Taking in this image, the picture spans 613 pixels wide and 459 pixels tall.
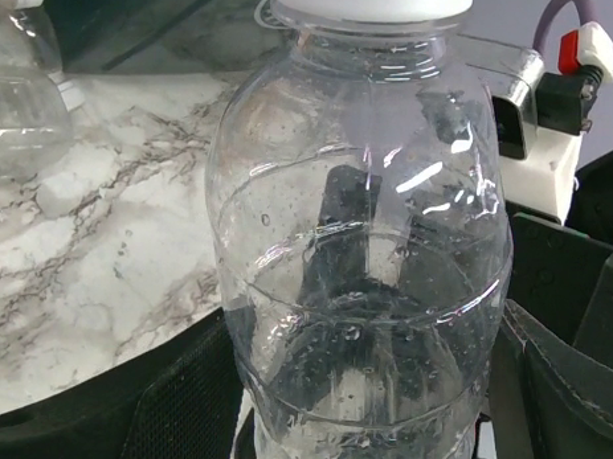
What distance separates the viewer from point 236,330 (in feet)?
0.385

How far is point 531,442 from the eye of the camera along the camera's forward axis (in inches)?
3.42

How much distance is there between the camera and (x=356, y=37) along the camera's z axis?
0.308ft

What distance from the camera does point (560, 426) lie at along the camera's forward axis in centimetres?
7.2

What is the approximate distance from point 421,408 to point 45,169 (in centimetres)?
40.6

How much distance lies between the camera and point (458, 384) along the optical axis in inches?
4.57

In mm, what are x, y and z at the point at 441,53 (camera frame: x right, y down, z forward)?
(24, -31, 98)

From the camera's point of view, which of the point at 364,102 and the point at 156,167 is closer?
the point at 364,102

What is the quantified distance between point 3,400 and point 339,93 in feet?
1.217

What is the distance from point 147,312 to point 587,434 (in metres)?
0.445

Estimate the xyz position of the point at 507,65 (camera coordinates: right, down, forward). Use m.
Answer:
(0.069, -0.057, 0.190)

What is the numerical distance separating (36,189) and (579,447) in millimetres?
443

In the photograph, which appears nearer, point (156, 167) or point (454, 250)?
point (454, 250)

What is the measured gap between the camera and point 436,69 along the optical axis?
98 mm

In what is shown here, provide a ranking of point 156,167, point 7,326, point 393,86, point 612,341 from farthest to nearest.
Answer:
point 156,167 > point 7,326 > point 612,341 > point 393,86

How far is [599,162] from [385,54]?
0.701 ft

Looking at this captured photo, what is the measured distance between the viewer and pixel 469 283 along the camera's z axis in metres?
0.105

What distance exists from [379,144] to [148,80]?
19.47 inches

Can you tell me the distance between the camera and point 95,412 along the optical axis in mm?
81

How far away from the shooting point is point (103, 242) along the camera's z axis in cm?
47.0

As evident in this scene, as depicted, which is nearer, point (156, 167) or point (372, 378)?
point (372, 378)

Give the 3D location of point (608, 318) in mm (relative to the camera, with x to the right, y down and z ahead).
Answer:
(102, 30, 180)

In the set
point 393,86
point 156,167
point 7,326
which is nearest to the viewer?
point 393,86
